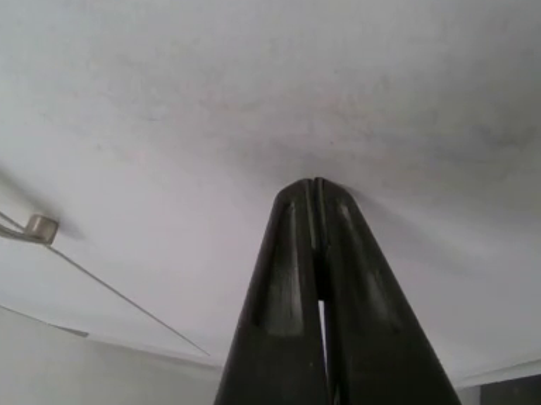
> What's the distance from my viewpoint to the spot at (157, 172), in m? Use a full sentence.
The spot at (157, 172) lies at roughly 0.177 m from the camera.
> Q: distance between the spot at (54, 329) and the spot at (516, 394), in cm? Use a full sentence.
From the spot at (54, 329) to the spot at (516, 394) it is 77.5 cm.
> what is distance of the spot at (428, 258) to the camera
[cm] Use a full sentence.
From the viewpoint of this photo, the spot at (428, 258) is 18.6 cm away.
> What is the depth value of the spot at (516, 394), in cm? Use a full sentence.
Relative to the camera, the spot at (516, 394) sits at a depth of 65.5 cm.
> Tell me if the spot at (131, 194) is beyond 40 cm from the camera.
no
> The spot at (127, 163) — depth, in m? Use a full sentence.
From where the picture was taken, the spot at (127, 163) is about 0.176 m away.
